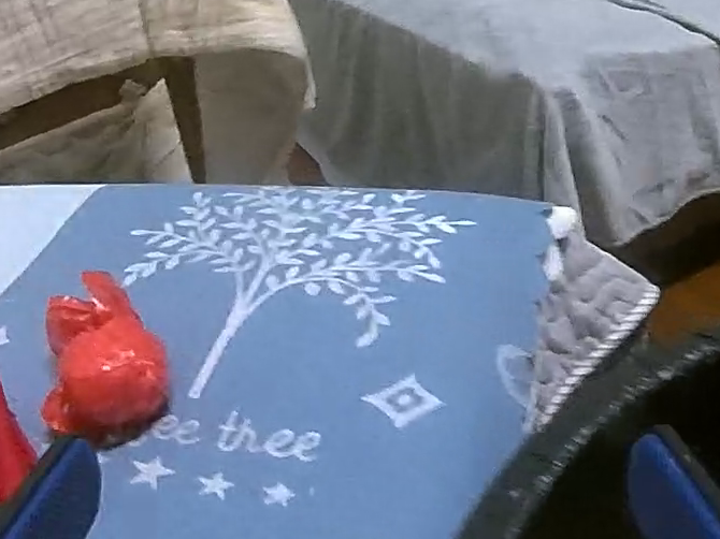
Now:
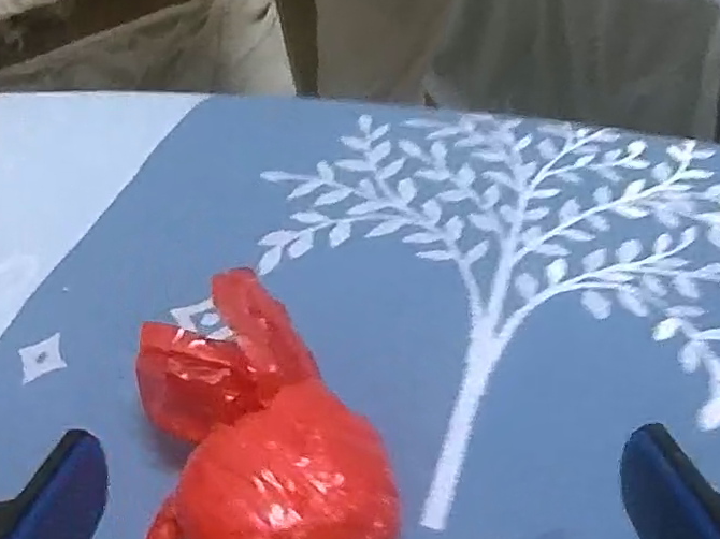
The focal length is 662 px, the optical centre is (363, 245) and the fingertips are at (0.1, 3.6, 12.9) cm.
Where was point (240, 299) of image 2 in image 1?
[95, 282]
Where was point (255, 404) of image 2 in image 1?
[98, 326]
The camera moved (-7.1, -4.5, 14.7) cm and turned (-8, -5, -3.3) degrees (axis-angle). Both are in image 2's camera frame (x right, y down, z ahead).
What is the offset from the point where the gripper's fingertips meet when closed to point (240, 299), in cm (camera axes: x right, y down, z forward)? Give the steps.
Match in image 1: (95, 282)
Lens distortion: large, but it has little effect on this depth
With the camera's turn undone = (95, 282) rotated by (8, 5, 3.3) degrees = (160, 176)
Disparity in y = 176 - 299 = -123 px
Pixels from centre = 176 - 245 = -69 px
Depth = (focal length × move down - pixels from centre × move ahead) / disparity = (662 × (-4.5) - (-69) × 14.7) / (-123) = (-2979 - (-1014.3)) / (-123) = -1964.7 / (-123) = 16.0 cm
Right of the camera = (x - centre x) × depth / focal length = (240 - 363) × 16.0 / 662 = -3.0 cm
Down from the camera = (y - centre y) × depth / focal length = (299 - 245) × 16.0 / 662 = 1.3 cm
From the fingertips = (right, down, depth) - fingertips = (-3.0, 1.3, 16.0) - (0.1, 3.6, 12.9) = (-3.1, -2.3, 3.1) cm
Is that point where the fingertips would close? no
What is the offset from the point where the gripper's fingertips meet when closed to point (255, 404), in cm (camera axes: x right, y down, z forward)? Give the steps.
Match in image 1: (98, 326)
Lens distortion: large, but it has little effect on this depth
With the camera's turn undone = (98, 326) rotated by (8, 5, 3.3) degrees = (163, 219)
Disparity in y = 219 - 404 = -185 px
Pixels from centre = 219 - 245 = -26 px
Depth = (focal length × move down - pixels from centre × move ahead) / disparity = (662 × (-4.5) - (-26) × 14.7) / (-185) = (-2979 - (-382.2)) / (-185) = -2596.8 / (-185) = 14.0 cm
Right of the camera = (x - centre x) × depth / focal length = (255 - 363) × 14.0 / 662 = -2.3 cm
Down from the camera = (y - centre y) × depth / focal length = (404 - 245) × 14.0 / 662 = 3.4 cm
From the fingertips = (right, down, depth) - fingertips = (-2.3, 3.4, 14.0) - (0.1, 3.6, 12.9) = (-2.4, -0.2, 1.1) cm
Is that point where the fingertips would close? maybe
